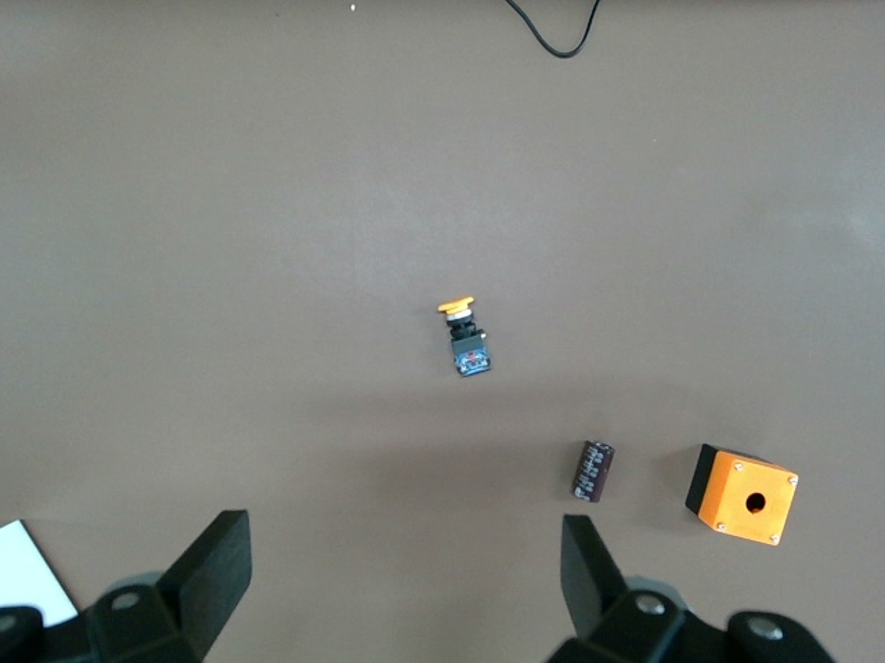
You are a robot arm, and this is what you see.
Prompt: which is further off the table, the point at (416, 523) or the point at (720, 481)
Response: The point at (720, 481) is higher.

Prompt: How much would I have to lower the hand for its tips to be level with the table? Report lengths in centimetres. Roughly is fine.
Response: The drop is 42 cm.

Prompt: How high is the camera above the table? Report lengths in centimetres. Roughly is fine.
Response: The camera is at 58 cm.

